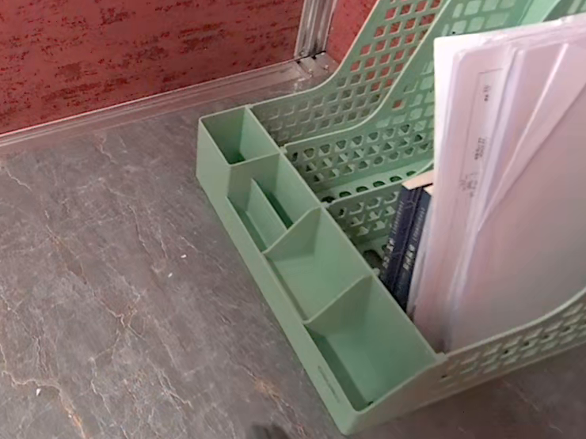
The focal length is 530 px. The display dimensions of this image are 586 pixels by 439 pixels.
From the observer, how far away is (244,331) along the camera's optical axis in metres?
0.576

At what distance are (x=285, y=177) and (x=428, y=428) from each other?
0.817 feet

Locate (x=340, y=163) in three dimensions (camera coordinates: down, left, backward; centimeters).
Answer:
(-6.6, -4.9, -70.5)

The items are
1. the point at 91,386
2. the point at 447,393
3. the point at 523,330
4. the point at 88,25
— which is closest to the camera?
the point at 91,386

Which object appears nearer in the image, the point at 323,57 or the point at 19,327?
the point at 19,327

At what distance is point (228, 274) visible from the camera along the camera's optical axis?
614 mm

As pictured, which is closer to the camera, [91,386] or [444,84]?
[444,84]

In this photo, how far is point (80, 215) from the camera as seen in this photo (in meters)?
0.621

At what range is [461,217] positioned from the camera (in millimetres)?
484

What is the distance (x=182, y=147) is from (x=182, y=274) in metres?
0.197

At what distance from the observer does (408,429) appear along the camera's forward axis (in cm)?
55.2

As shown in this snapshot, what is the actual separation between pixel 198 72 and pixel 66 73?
0.230 metres

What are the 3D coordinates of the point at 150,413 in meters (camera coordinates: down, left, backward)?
(0.168, 0.132, -0.500)

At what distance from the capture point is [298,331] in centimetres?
55.8

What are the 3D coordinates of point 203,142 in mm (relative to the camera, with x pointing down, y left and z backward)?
(-87, 107, -649)

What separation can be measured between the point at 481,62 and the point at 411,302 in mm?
202

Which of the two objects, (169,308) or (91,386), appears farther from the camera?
(169,308)

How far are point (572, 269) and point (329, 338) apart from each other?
20.4cm

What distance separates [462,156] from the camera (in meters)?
0.450

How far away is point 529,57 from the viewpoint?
16.33 inches

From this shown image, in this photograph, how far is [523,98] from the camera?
0.431 metres

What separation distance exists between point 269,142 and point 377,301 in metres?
0.199

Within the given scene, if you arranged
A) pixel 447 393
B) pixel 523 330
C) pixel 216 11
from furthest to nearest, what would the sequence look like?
1. pixel 216 11
2. pixel 447 393
3. pixel 523 330
